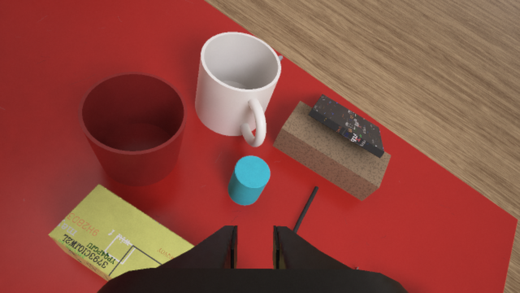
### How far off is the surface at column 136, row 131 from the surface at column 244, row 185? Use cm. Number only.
13.5

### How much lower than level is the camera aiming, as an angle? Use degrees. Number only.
56

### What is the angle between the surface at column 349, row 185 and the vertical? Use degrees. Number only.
0

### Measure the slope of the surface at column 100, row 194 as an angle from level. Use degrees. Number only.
0

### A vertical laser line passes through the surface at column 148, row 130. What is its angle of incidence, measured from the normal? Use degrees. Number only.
0

